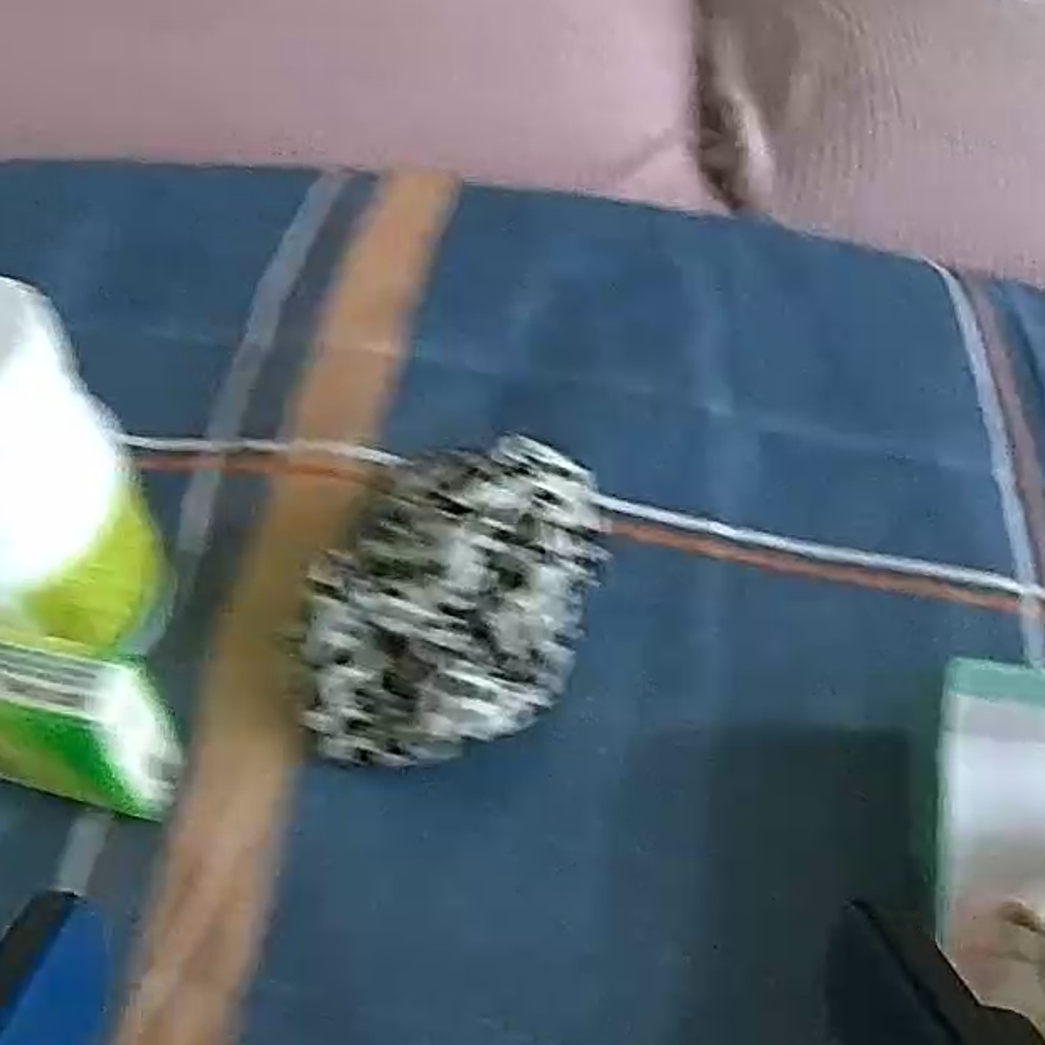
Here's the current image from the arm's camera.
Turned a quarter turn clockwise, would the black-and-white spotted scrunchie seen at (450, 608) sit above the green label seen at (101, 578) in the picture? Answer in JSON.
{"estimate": "no"}
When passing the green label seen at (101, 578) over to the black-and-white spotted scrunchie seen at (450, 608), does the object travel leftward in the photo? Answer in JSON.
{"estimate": "no"}
